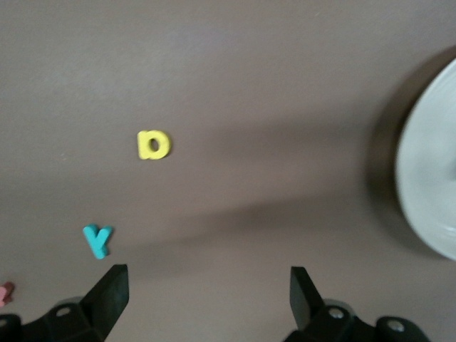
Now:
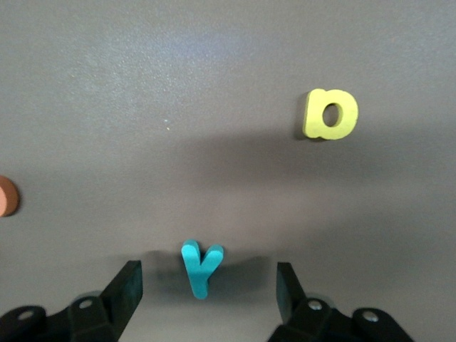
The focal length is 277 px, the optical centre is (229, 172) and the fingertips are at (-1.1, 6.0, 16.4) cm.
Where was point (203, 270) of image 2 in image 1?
[98, 241]
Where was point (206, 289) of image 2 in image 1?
[103, 253]
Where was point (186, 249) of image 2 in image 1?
[85, 230]
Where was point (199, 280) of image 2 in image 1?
[96, 247]
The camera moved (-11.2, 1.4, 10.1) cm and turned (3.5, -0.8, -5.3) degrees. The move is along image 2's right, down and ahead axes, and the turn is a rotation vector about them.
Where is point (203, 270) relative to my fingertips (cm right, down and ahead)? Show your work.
In image 1: (98, 241)
Lens distortion: small
Corrected for the turn = (98, 241) rotated by (-3.5, 0.8, 5.3) degrees = (94, 246)
Shift in x = 94 − 203 = -109 px
Pixels from centre = 94 − 229 = -135 px
Depth = (focal length × move right − pixels from centre × move ahead) ÷ shift = (277 × (-11.2) − (-135) × 10.1) ÷ (-109) = (-3102.4 − (-1363.5)) ÷ (-109) = -1738.9 ÷ (-109) = 16.0 cm
Right of the camera = (x − centre x) × depth ÷ focal length = (203 − 229) × 16.0 ÷ 277 = -1.5 cm
Down from the camera = (y − centre y) × depth ÷ focal length = (270 − 172) × 16.0 ÷ 277 = 5.7 cm
Offset = (right, down, depth) − fingertips = (-1.5, 5.7, 16.0) − (-1.1, 6.0, 16.4) = (-0.4, -0.3, -0.4) cm
Between the fingers? yes
